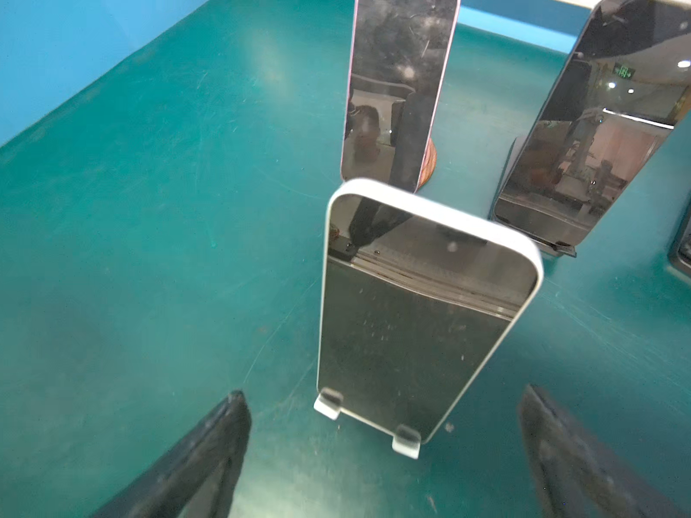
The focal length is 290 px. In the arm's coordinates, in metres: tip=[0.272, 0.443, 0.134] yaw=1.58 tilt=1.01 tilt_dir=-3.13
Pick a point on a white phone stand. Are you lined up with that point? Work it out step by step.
White phone stand: pixel (406, 441)
Spot straight below the gripper: (375, 427)
Gap right in the picture ≈ 0.019 m
Gap up in the picture ≈ -0.007 m
Picture right, in the arm's axes = (cos(yaw), sin(yaw)) = (cos(1.58), sin(1.58)) = (-0.009, 1.000)
Picture up, in the arm's axes = (-sin(yaw), cos(yaw)) = (-1.000, -0.009)
Move = gap right × picture right + gap up × picture up = 0.019 × (-0.009, 1.000) + (-0.007) × (-1.000, -0.009) = (0.007, 0.019) m
Target = tip + move = (0.272, 0.443) + (0.007, 0.019) = (0.279, 0.462) m
Length of the move = √(0.007² + 0.019²) = 0.02025 m
Lined up (within 0.02 m)? 0.02025 ≥ 0.02, so no
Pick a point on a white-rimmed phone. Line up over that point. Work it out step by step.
White-rimmed phone: pixel (420, 314)
Spot straight below the gripper: (375, 427)
Gap right in the picture ≈ 0.019 m
Gap up in the picture ≈ 0.038 m
Picture right, in the arm's axes = (cos(yaw), sin(yaw)) = (cos(1.58), sin(1.58)) = (-0.009, 1.000)
Picture up, in the arm's axes = (-sin(yaw), cos(yaw)) = (-1.000, -0.009)
Move = gap right × picture right + gap up × picture up = 0.019 × (-0.009, 1.000) + 0.038 × (-1.000, -0.009) = (-0.038, 0.019) m
Target = tip + move = (0.272, 0.443) + (-0.038, 0.019) = (0.234, 0.462) m
Length of the move = √((-0.038)² + 0.019²) = 0.042 m
Already lined up (within 0.02 m)? 0.042 ≥ 0.02, so no
